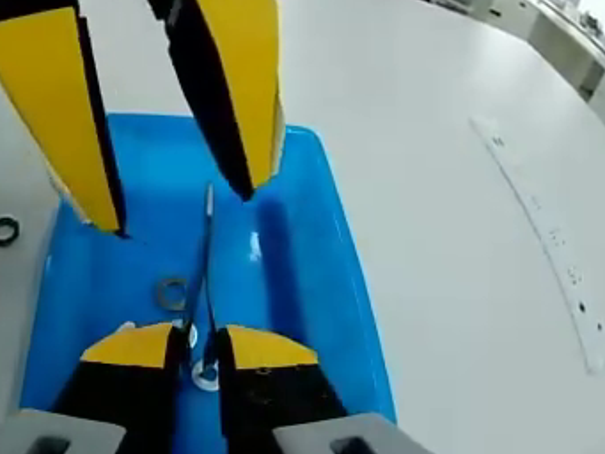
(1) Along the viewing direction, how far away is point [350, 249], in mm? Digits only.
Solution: 161
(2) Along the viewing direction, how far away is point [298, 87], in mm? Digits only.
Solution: 320
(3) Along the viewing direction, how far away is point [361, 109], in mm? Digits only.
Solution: 327
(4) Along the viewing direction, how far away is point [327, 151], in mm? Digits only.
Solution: 276
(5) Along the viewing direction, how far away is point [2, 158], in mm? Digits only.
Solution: 180
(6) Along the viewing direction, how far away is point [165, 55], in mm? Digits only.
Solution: 294
